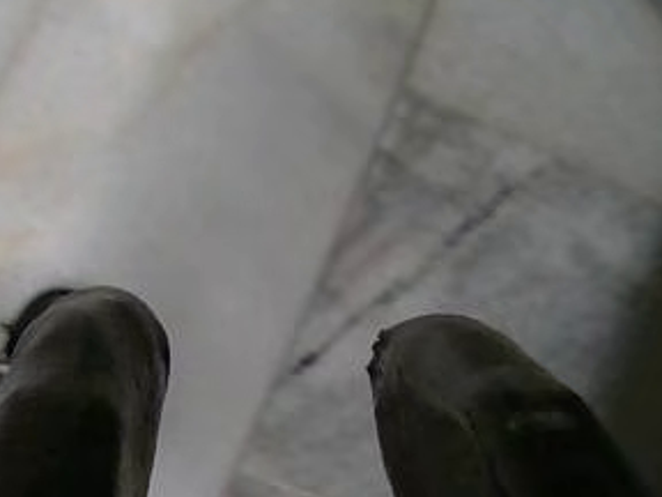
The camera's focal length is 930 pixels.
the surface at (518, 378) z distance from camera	8.0 centimeters
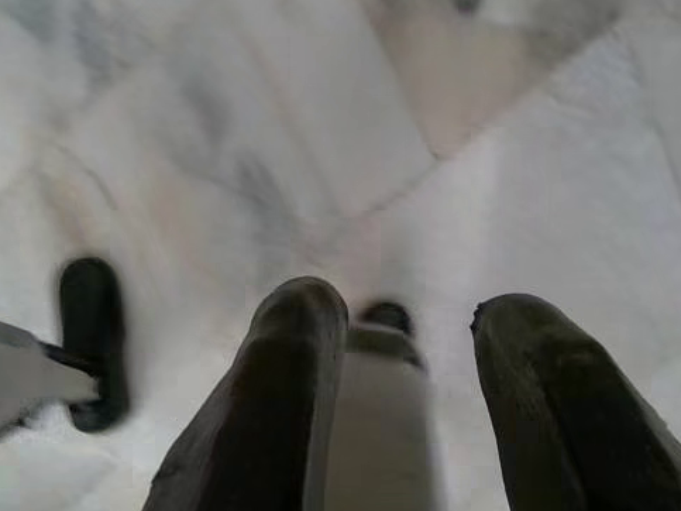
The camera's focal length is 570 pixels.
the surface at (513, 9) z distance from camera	59.6 centimeters
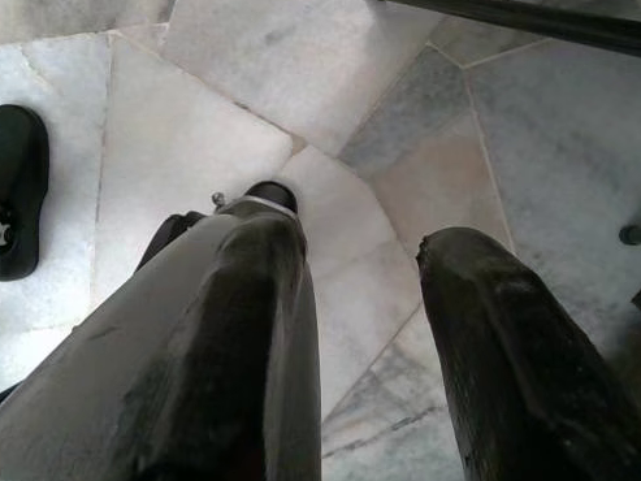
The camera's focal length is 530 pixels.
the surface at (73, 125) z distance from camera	58.7 centimeters
